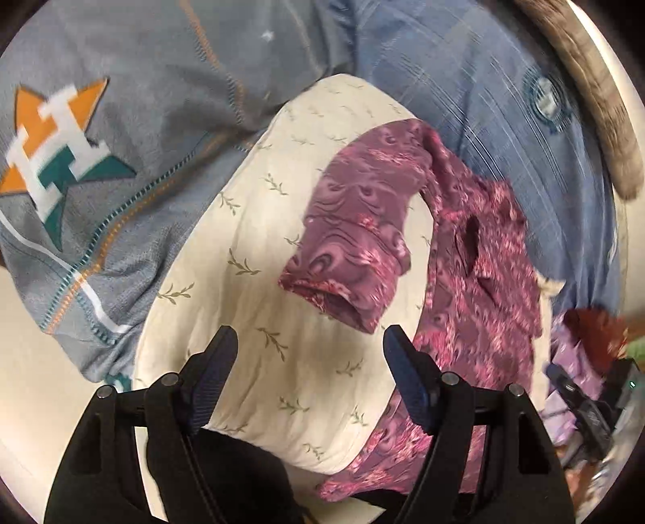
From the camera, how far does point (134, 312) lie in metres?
0.120

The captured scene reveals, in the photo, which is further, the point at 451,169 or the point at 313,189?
the point at 451,169

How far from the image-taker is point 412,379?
77mm

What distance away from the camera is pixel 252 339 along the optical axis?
0.148 metres

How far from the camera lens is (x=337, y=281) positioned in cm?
15.6

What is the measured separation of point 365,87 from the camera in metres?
0.312

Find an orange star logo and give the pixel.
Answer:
[81, 169]

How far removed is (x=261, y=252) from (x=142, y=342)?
0.325 ft

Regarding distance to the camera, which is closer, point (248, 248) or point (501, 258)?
point (248, 248)

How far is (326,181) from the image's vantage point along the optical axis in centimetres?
20.5

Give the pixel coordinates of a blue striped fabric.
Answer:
[484,81]

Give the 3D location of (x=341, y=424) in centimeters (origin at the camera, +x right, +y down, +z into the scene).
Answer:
(2.1, 12.4, 16.6)

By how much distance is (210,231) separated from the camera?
0.153 metres

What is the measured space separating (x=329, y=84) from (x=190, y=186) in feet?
0.850

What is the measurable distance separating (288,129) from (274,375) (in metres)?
0.216

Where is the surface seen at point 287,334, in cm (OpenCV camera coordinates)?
(-1.8, 4.5, 16.0)

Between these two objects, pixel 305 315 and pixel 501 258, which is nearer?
pixel 305 315

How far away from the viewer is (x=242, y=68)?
141 mm

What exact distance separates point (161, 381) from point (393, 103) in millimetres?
437
